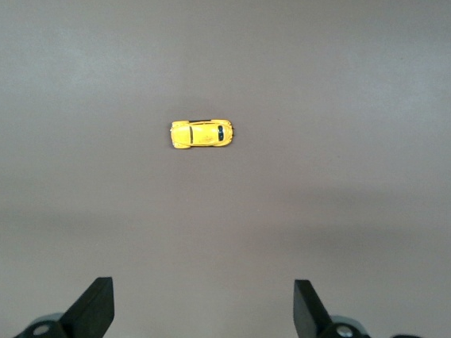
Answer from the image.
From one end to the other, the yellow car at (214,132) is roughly 10 centimeters.
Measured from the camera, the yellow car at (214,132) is 52 centimeters away.
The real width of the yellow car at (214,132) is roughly 5 centimeters.
